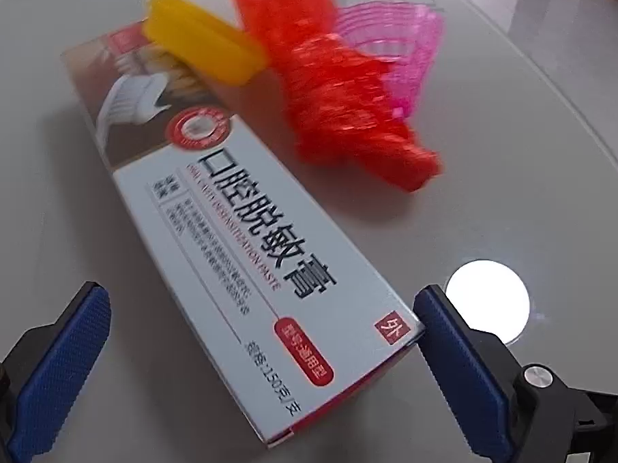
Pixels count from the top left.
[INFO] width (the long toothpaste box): 5 cm
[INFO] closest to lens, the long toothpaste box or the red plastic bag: the long toothpaste box
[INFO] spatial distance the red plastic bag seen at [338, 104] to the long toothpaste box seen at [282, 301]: 9 cm
